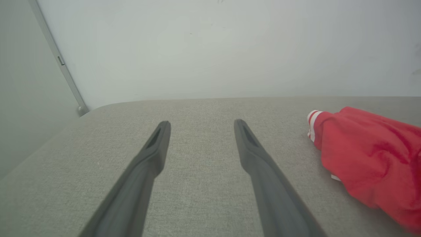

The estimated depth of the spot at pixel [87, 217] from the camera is 19 centimetres.
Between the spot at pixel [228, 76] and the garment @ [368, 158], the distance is 51 centimetres.
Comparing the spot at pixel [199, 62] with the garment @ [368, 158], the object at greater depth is the spot at pixel [199, 62].
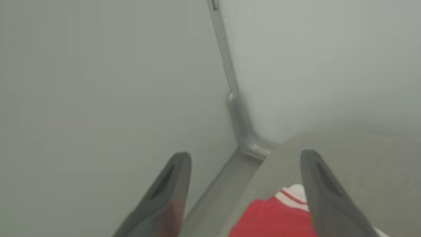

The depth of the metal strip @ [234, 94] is 69 centimetres.
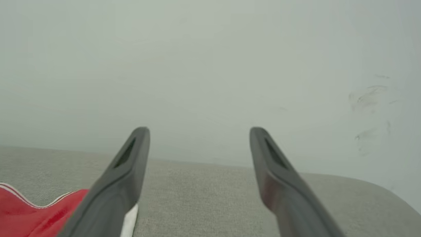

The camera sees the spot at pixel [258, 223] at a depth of 33 centimetres.
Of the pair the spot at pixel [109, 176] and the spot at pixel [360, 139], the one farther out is the spot at pixel [360, 139].
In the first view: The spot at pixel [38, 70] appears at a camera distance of 54 centimetres.
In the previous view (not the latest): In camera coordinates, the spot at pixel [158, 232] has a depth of 8 centimetres.
